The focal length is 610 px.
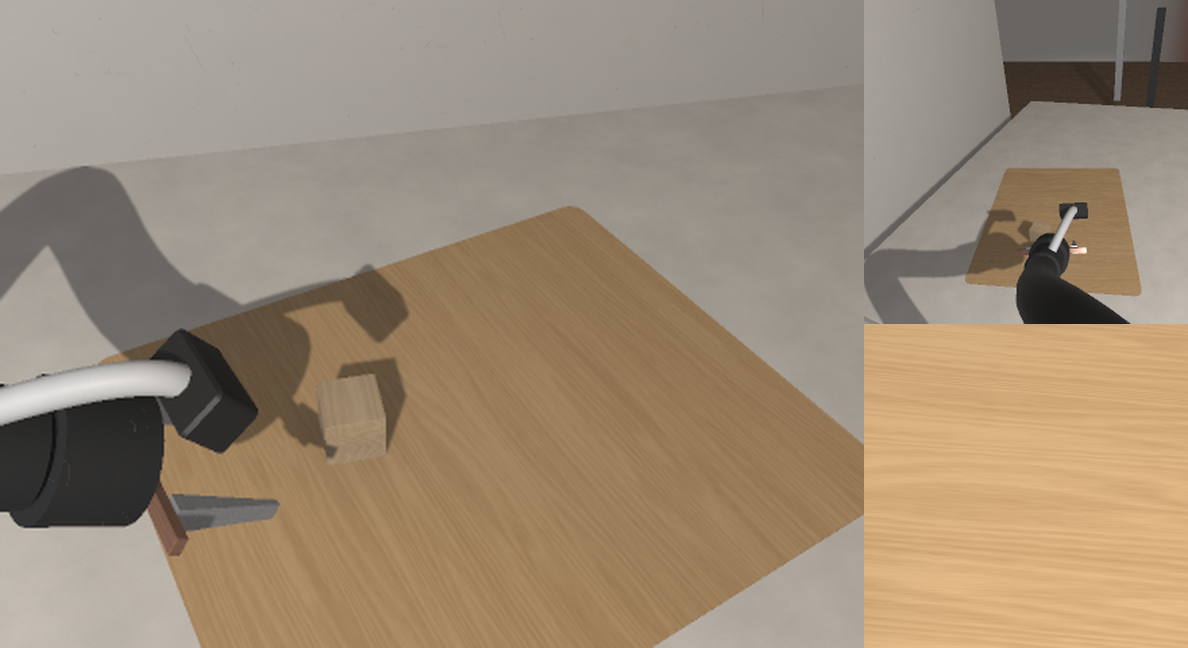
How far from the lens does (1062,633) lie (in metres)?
0.184

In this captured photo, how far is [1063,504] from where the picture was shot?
0.715 ft

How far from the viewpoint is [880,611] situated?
7.41 inches

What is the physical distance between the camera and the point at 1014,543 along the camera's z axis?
0.206 meters

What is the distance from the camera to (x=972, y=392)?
0.841 feet

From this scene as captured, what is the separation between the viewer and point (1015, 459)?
232mm

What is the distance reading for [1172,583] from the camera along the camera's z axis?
0.196 metres
